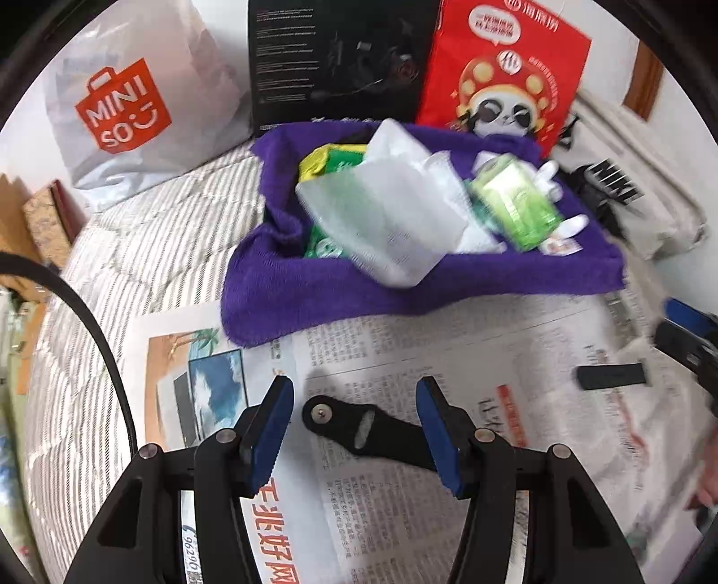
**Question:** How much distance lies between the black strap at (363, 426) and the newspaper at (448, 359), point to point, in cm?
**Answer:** roughly 6.4 cm

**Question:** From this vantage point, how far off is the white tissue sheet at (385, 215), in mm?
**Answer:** 157 mm.

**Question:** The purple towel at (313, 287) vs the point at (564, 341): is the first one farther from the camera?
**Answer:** No

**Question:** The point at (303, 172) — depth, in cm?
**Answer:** Approximately 20.1 cm.

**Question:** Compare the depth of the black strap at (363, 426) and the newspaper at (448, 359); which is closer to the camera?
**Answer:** I'd say the black strap.

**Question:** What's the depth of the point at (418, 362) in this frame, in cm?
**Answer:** 15.3 cm.

